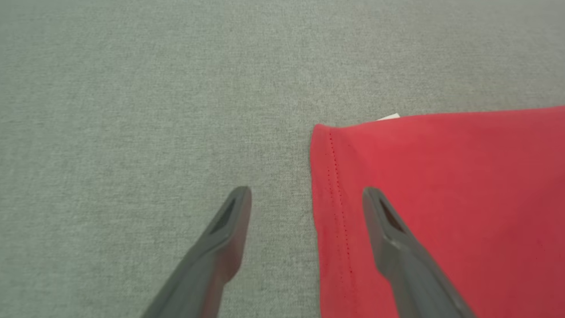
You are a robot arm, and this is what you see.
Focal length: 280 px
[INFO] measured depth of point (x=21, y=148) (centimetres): 18.1
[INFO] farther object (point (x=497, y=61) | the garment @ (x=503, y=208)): point (x=497, y=61)
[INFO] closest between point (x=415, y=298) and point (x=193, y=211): point (x=415, y=298)
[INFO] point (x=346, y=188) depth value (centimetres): 16.5
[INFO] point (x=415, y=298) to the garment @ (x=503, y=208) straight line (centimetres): 14.3
